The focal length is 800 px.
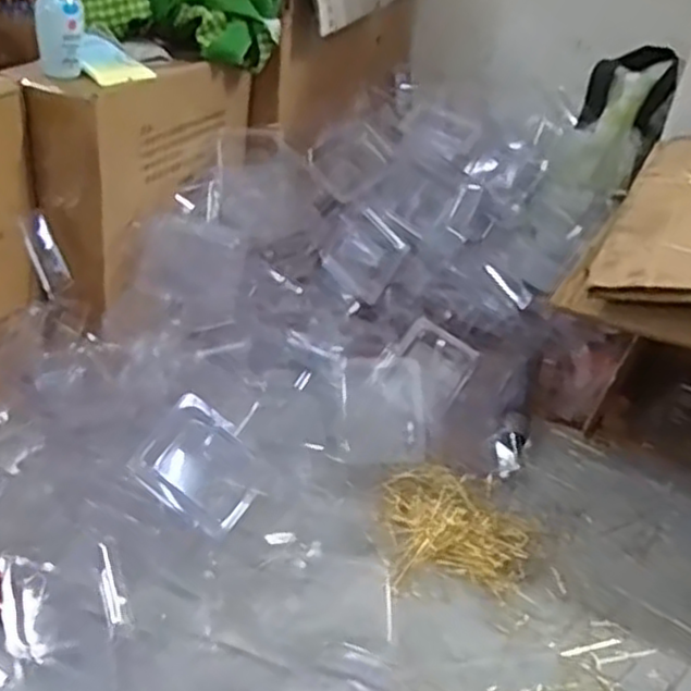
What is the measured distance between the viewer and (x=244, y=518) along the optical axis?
0.605 meters

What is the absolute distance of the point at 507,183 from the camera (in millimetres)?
976

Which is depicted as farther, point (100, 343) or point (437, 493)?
point (100, 343)

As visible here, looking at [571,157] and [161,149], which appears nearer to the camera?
[161,149]

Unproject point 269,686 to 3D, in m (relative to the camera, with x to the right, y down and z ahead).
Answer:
(-0.048, 0.217, 0.491)

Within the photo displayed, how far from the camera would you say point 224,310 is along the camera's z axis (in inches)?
29.41

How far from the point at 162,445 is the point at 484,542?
256mm

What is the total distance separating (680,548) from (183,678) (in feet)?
1.406

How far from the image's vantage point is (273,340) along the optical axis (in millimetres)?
759

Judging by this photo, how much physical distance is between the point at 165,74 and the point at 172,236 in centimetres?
14.4

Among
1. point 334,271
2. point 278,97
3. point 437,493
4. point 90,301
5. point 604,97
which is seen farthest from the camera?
point 604,97

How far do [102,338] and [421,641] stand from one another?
39.0 cm

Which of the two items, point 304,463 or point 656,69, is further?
point 656,69

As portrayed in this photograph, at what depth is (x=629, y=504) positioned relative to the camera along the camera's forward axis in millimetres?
725

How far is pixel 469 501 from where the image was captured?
0.638 metres

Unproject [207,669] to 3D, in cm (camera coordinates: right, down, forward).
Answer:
(-8.8, 20.9, 49.2)

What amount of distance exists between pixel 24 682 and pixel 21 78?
48.2 cm

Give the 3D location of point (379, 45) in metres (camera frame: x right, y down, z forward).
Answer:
(0.038, -0.380, 1.070)

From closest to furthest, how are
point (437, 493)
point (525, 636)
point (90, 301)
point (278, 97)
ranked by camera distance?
point (525, 636) → point (437, 493) → point (90, 301) → point (278, 97)

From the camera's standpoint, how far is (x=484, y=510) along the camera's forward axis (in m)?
0.635

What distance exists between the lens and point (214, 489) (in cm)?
60.8

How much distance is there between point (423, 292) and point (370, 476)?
24.4 centimetres

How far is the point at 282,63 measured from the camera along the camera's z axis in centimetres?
90.0
